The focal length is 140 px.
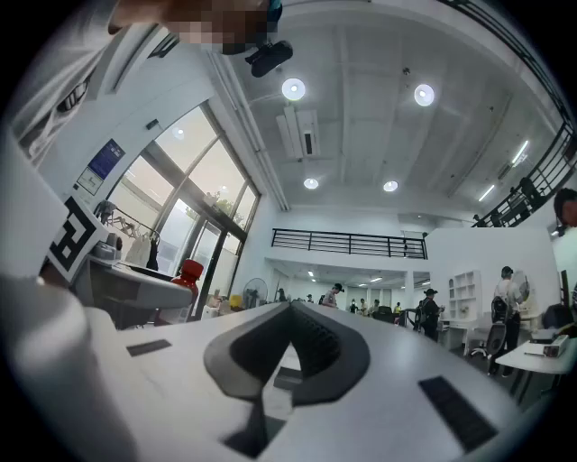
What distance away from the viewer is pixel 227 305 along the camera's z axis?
310.8 centimetres

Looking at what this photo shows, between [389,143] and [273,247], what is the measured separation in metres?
6.000

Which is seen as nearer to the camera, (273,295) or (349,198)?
(349,198)

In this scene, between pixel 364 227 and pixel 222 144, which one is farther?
pixel 364 227

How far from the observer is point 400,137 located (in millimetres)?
3426

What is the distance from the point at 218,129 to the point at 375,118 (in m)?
4.786

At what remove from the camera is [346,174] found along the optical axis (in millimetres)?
5493

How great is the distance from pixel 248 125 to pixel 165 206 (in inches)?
117.83

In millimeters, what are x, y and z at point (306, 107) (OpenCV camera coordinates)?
(406, -3498, 2977)

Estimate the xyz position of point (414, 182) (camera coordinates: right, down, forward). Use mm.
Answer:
(5560, -2314, 4715)

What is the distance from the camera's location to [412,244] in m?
4.450

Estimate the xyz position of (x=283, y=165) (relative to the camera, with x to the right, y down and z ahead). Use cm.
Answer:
(-32.8, -283.3, 530.3)

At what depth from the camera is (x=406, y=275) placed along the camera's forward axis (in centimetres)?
398.1

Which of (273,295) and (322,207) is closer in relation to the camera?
(322,207)

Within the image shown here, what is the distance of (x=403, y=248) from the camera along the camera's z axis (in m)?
4.504

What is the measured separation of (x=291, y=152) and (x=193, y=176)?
307.4 cm

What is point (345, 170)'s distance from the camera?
5.333 metres

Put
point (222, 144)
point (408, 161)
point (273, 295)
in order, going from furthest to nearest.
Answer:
point (273, 295)
point (408, 161)
point (222, 144)

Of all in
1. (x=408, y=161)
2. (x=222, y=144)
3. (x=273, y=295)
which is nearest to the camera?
(x=222, y=144)

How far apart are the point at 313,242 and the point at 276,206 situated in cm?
227.8

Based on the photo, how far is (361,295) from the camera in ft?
24.643

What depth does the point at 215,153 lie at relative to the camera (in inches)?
115.84

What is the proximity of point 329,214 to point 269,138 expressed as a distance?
12.671 feet
